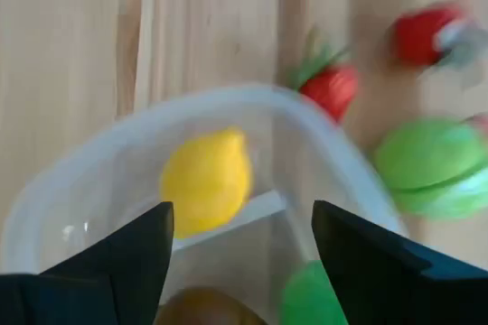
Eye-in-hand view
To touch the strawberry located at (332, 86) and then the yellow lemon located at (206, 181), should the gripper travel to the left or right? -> left
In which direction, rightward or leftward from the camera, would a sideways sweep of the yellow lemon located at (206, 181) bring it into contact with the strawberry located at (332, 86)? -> rightward
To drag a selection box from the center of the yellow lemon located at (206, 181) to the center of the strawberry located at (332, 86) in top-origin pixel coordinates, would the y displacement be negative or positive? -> negative
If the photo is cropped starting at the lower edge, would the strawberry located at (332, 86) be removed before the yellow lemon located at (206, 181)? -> no
